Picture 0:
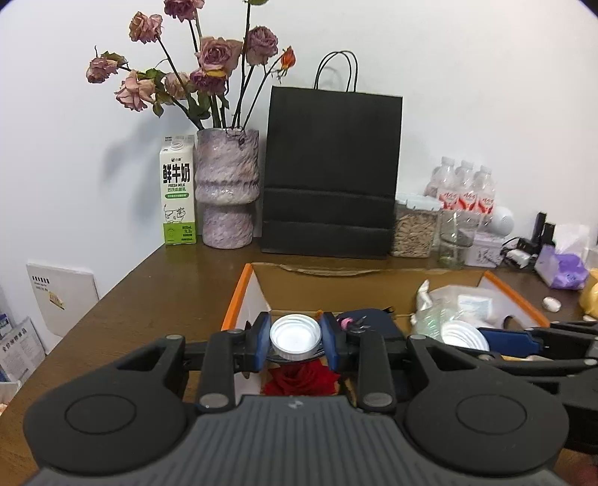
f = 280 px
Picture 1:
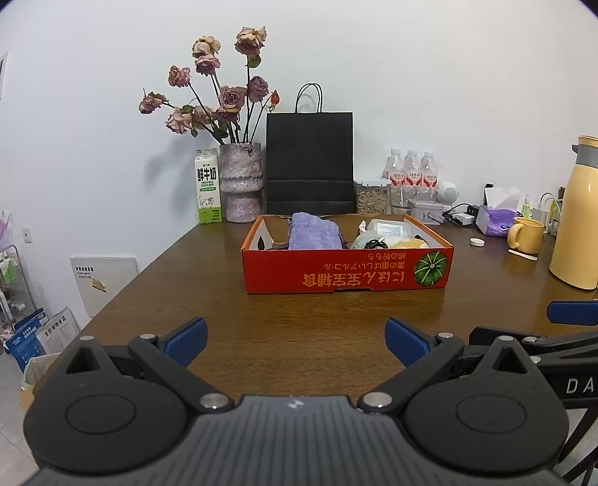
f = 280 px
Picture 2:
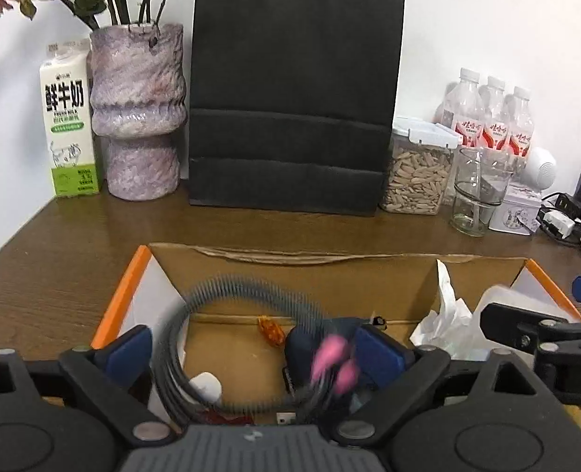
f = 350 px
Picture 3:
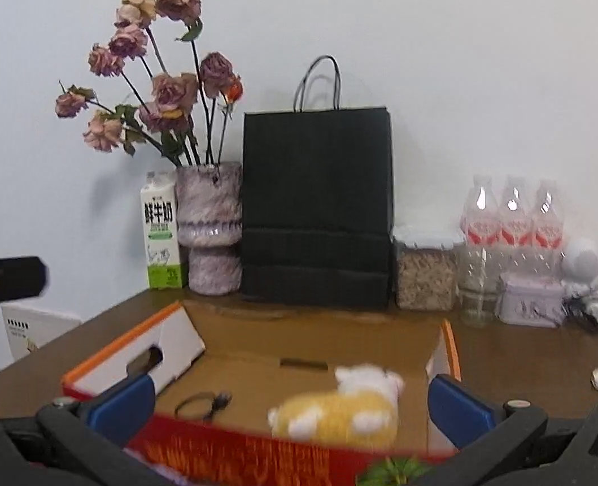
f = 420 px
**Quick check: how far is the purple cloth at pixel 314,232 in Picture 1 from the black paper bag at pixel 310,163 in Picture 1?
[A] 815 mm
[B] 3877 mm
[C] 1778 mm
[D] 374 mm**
D

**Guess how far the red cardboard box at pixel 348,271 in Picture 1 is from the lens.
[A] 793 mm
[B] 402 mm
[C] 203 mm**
B

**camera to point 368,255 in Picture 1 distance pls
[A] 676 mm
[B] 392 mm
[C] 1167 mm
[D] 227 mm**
B

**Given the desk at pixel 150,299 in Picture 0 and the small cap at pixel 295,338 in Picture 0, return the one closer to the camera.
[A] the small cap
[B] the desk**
A

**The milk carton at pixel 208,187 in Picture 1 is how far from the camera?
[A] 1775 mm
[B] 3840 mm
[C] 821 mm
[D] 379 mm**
C

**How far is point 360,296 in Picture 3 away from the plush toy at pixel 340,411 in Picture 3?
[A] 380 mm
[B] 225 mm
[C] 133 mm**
A

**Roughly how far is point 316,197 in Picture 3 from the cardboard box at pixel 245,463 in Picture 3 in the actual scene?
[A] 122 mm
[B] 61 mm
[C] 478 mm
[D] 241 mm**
C

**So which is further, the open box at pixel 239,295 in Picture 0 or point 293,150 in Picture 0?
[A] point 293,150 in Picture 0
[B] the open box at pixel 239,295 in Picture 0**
A

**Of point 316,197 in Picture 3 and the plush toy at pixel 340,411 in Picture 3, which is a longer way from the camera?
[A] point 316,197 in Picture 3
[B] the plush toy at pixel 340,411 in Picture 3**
A

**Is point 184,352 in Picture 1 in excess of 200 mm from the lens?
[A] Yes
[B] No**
B

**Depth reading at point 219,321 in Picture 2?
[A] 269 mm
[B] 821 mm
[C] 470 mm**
A

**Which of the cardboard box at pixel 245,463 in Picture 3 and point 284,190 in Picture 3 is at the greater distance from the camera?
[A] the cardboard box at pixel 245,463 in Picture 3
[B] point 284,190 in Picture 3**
B

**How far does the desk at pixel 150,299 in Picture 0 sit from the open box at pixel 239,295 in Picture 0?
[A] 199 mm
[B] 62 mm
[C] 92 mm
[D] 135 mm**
A

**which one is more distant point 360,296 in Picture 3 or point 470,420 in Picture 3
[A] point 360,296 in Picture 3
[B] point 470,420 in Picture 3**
A

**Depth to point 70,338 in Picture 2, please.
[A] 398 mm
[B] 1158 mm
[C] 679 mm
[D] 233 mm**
D

